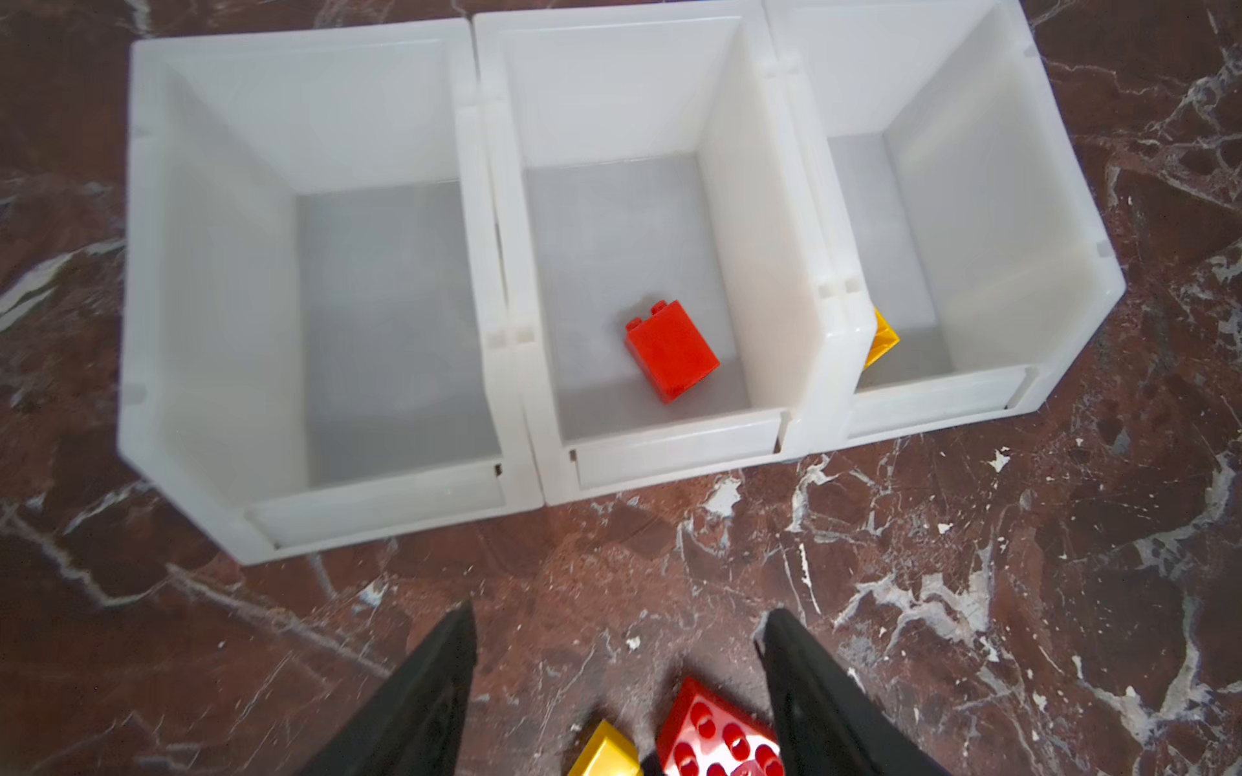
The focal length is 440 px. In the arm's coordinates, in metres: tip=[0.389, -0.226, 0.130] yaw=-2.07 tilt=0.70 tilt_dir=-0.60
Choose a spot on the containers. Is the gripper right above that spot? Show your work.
Containers: at (512, 282)
Spot straight below the gripper: (593, 557)
Offset right in the image: about -0.032 m
Offset up in the image: about 0.096 m
Image right, in the arm's axes = (cos(yaw), sin(yaw)) = (cos(-2.07), sin(-2.07)) = (-0.479, -0.878)
Image up, in the arm's axes = (-sin(yaw), cos(yaw)) = (0.878, -0.479)
Move = offset right * image right + offset up * image up = -0.032 * (-0.479, -0.878) + 0.096 * (0.878, -0.479) = (0.100, -0.018) m
New position = tip + move = (0.389, -0.226) + (0.100, -0.018) = (0.489, -0.244) m
Distance to move = sqrt(0.100^2 + (-0.018)^2) = 0.102 m
Lined up (within 0.02 m)? 0.102 >= 0.02, so no
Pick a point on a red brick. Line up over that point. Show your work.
Red brick: at (671, 350)
Spot straight below the gripper: (593, 557)
Offset right in the image: about 0.037 m
Offset up in the image: about 0.092 m
Image right, in the arm's axes = (cos(yaw), sin(yaw)) = (cos(-2.07), sin(-2.07)) = (-0.479, -0.878)
Image up, in the arm's axes = (-sin(yaw), cos(yaw)) = (0.878, -0.479)
Move = offset right * image right + offset up * image up = 0.037 * (-0.479, -0.878) + 0.092 * (0.878, -0.479) = (0.063, -0.077) m
New position = tip + move = (0.389, -0.226) + (0.063, -0.077) = (0.452, -0.303) m
Distance to move = sqrt(0.063^2 + (-0.077)^2) = 0.099 m
Lined up before the move (within 0.02 m)? 0.099 >= 0.02, so no
